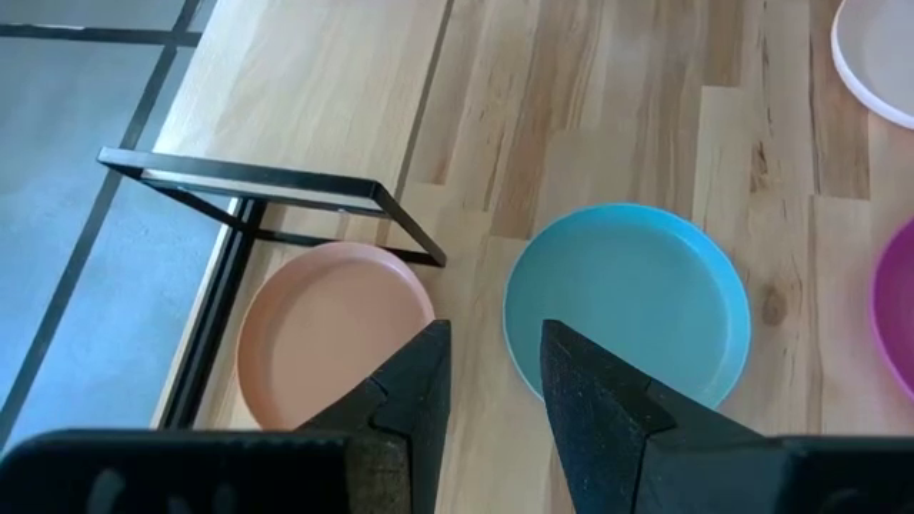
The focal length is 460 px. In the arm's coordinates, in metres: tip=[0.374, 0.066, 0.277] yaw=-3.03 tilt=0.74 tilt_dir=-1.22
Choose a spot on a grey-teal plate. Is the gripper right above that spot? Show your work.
Grey-teal plate: pixel (627, 309)
Where the gripper would land: (549, 407)
Offset right in the image ≈ 0.069 m
Offset up in the image ≈ 0.077 m
Image right, in the arm's axes = (cos(yaw), sin(yaw)) = (cos(-3.03), sin(-3.03)) = (-0.994, -0.111)
Image up, in the arm's axes = (-sin(yaw), cos(yaw)) = (0.111, -0.994)
Move = offset right * image right + offset up * image up = 0.069 * (-0.994, -0.111) + 0.077 * (0.111, -0.994) = (-0.060, -0.084) m
Goal = tip + move = (0.374, 0.066) + (-0.060, -0.084) = (0.314, -0.018) m
Distance to move = sqrt((-0.060)^2 + (-0.084)^2) = 0.103 m
Lined up (within 0.02 m)? 0.103 >= 0.02, so no
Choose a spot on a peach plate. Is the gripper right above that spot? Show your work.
Peach plate: pixel (332, 329)
Where the gripper would land: (549, 407)
Offset right in the image ≈ -0.192 m
Offset up in the image ≈ 0.073 m
Image right, in the arm's axes = (cos(yaw), sin(yaw)) = (cos(-3.03), sin(-3.03)) = (-0.994, -0.111)
Image up, in the arm's axes = (-sin(yaw), cos(yaw)) = (0.111, -0.994)
Move = offset right * image right + offset up * image up = -0.192 * (-0.994, -0.111) + 0.073 * (0.111, -0.994) = (0.199, -0.051) m
Goal = tip + move = (0.374, 0.066) + (0.199, -0.051) = (0.573, 0.015) m
Distance to move = sqrt(0.199^2 + (-0.051)^2) = 0.205 m
Lined up (within 0.02 m)? 0.205 >= 0.02, so no
